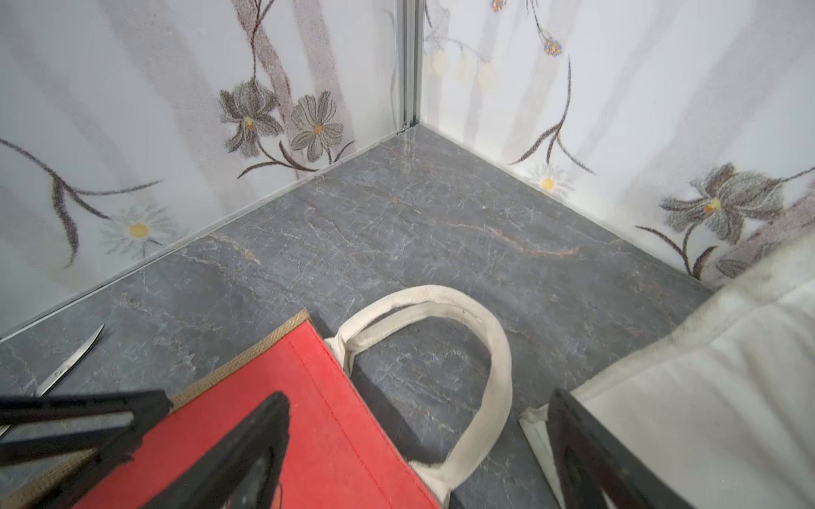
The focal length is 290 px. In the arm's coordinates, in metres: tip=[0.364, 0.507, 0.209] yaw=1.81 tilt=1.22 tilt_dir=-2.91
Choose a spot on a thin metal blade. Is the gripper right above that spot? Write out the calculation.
Thin metal blade: at (71, 362)
Where the gripper would land: (411, 483)
Gap right in the picture ≈ -0.334 m
Gap up in the picture ≈ 0.087 m
Picture right, in the arm's axes = (cos(yaw), sin(yaw)) = (cos(1.81), sin(1.81)) = (-0.237, 0.972)
Picture up, in the arm's axes = (-sin(yaw), cos(yaw)) = (-0.972, -0.237)
Move = gap right * picture right + gap up * picture up = -0.334 * (-0.237, 0.972) + 0.087 * (-0.972, -0.237) = (-0.005, -0.345) m
Goal = tip + move = (0.364, 0.507) + (-0.005, -0.345) = (0.359, 0.162) m
Length of the move = sqrt((-0.005)^2 + (-0.345)^2) = 0.345 m
Lined up (within 0.02 m)? 0.345 >= 0.02, so no
